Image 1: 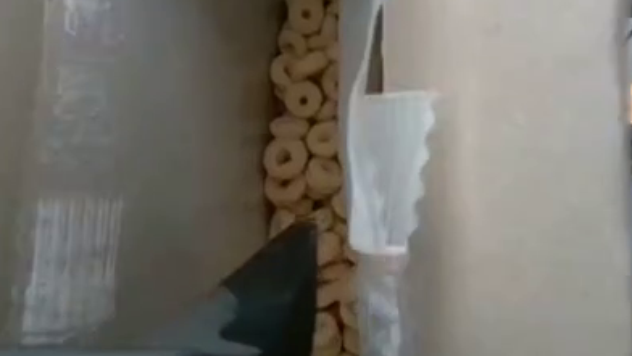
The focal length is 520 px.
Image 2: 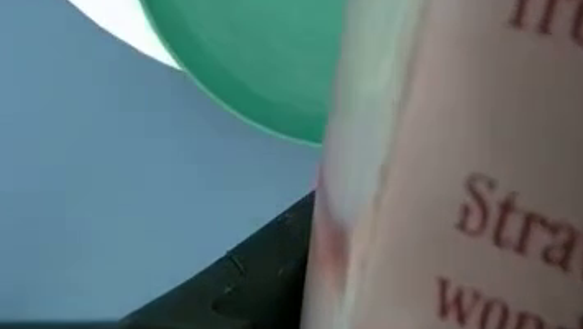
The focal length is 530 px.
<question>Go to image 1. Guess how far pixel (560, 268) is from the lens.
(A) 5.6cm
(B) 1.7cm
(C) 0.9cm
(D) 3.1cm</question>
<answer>A</answer>
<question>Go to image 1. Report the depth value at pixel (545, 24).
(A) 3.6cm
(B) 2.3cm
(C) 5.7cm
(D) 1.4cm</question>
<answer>C</answer>
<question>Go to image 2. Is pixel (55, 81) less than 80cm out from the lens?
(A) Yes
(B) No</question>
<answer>A</answer>
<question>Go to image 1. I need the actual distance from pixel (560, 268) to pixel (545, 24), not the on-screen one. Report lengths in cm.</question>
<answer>2.7cm</answer>
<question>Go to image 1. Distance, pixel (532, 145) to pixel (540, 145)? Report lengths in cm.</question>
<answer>0.1cm</answer>
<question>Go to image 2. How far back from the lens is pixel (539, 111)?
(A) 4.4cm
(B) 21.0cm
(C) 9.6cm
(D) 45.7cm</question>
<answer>A</answer>
